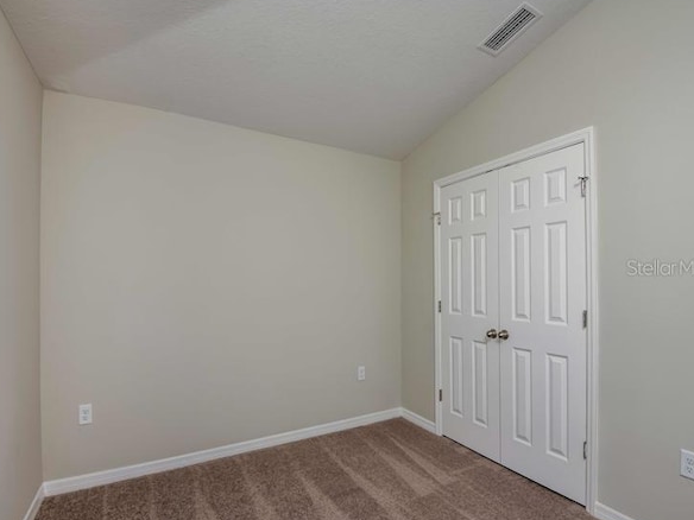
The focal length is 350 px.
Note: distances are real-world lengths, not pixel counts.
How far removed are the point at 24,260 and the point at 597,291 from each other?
3.10m

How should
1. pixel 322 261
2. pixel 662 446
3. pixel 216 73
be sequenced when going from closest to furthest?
pixel 662 446 < pixel 216 73 < pixel 322 261

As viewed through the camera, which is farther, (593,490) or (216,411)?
(216,411)

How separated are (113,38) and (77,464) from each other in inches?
97.1

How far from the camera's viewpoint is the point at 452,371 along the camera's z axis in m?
2.87

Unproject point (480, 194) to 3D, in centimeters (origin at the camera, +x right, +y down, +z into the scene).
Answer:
(98, -48, 265)

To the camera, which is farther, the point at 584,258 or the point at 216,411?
the point at 216,411

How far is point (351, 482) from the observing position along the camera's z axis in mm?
2250

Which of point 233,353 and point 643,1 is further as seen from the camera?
point 233,353

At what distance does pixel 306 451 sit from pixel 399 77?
275 centimetres

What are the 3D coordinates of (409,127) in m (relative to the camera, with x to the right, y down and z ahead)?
(0.51, -1.09, 2.96)

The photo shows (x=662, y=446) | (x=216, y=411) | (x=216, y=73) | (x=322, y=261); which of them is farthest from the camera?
(x=322, y=261)

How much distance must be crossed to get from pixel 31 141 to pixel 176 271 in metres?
1.05

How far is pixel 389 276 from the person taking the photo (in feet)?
11.2

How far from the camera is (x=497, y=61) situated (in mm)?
2358

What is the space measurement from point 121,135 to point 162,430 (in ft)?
6.51

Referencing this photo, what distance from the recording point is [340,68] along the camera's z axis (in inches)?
88.3

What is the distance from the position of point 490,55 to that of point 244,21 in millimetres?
1509

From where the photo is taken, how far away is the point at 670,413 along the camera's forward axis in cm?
171

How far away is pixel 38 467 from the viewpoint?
1.96 meters

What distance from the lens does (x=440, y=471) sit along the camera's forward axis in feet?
7.81

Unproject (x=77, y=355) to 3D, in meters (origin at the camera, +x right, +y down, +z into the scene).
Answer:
(-1.67, 0.59, 2.13)

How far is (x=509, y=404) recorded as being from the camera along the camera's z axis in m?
2.43
